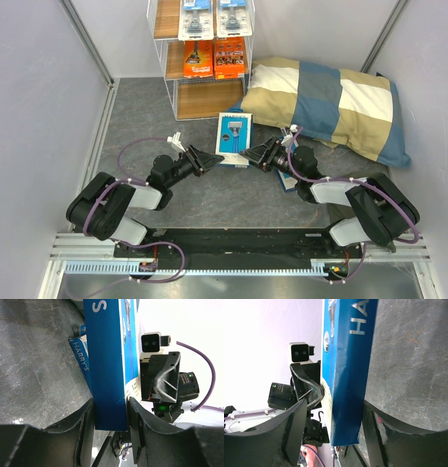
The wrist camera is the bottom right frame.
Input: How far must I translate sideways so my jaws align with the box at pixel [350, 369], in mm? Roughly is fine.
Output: Right 14 millimeters
